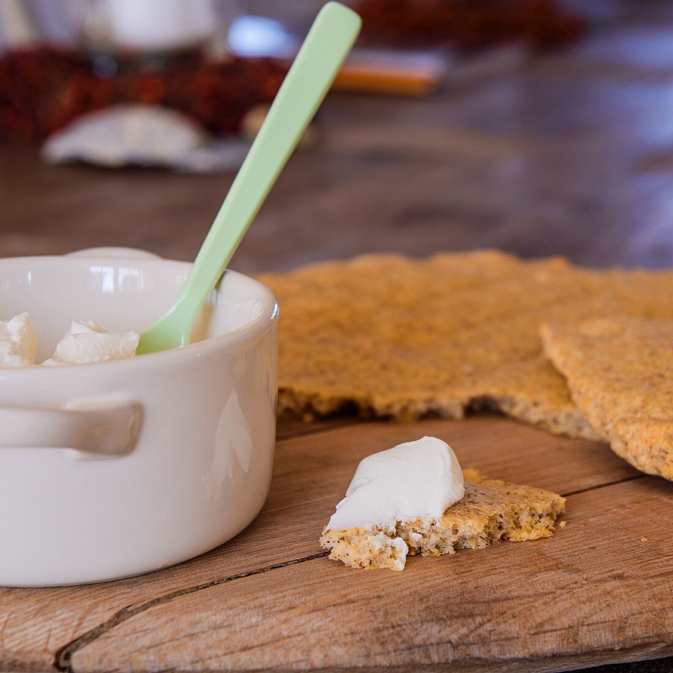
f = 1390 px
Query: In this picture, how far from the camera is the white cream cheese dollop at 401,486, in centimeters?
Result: Somewhere near 33.4 centimeters.
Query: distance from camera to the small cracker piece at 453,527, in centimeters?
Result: It's 33.1 centimeters away.
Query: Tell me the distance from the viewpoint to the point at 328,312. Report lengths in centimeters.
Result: 46.4 centimeters or so.
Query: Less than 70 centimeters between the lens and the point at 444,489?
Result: Yes
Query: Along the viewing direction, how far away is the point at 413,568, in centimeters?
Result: Maybe 32.7 centimeters.
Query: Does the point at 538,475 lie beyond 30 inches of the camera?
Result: No
